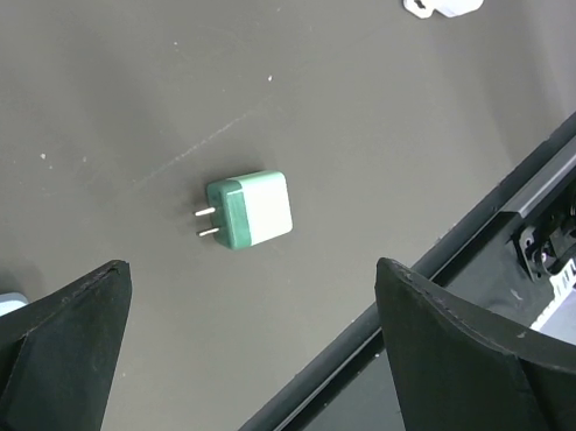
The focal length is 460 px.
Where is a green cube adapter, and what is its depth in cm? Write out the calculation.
Pixel: (248, 211)
Edge pixels: (212, 218), (288, 202)
Apparent size = √((288 − 212)² + (218 − 202)²) = 78 px
True size ≈ 4.9 cm
Depth = focal length × true size ÷ apparent size = 460 × 4.9 ÷ 78 = 28.9 cm
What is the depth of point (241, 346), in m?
0.31
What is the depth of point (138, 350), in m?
0.28
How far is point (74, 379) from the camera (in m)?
0.10
